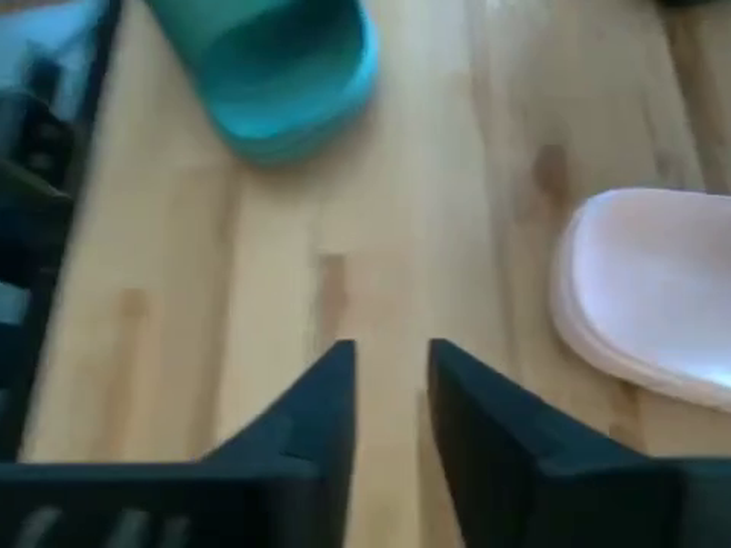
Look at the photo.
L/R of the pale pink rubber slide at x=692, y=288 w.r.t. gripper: Right.
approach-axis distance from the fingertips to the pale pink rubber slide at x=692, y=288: 9.5 centimetres.
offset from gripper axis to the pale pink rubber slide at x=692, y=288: 13.3 centimetres right / 2.2 centimetres down.
